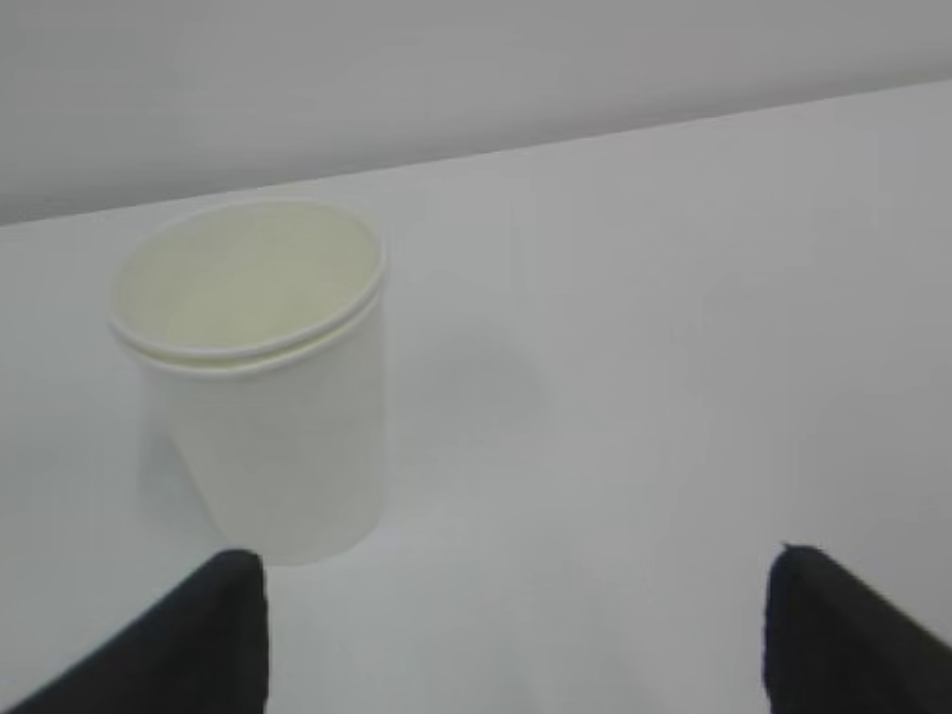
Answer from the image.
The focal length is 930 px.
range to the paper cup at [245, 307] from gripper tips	0.181 meters
